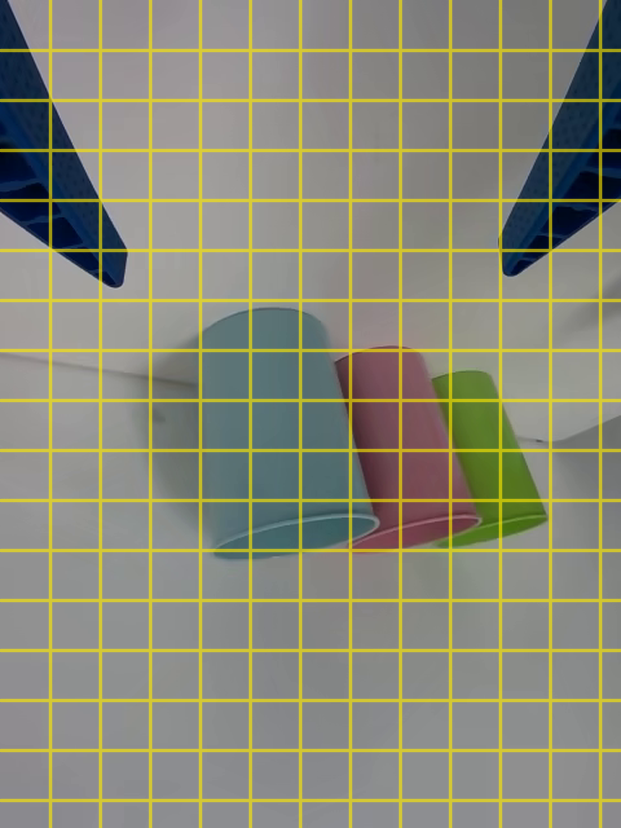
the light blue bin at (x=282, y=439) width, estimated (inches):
5.7
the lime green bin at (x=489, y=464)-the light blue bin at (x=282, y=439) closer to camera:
light blue bin
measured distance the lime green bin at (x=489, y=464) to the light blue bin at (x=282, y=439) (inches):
13.9
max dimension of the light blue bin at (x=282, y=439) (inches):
10.7
